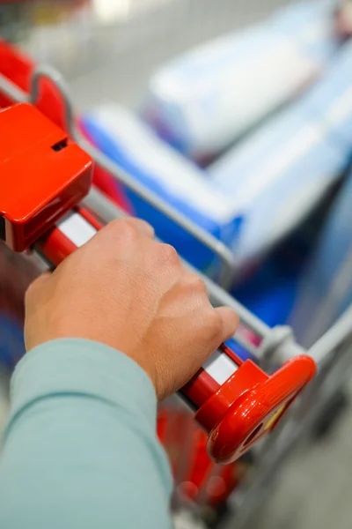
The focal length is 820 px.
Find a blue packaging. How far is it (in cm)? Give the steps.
Position in the image: (165, 182)
Edges: (96, 108), (230, 246)
Span in the image = sqrt((230 - 96)^2 + (246 - 108)^2) = 192 px
Real span ≈ 24.0 cm
Distance from the camera = focal length * real span / span in the image = 820 * 24.0 / 192 = 102.5 cm
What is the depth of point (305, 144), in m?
1.11
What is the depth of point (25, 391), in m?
0.59
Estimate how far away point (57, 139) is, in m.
0.74
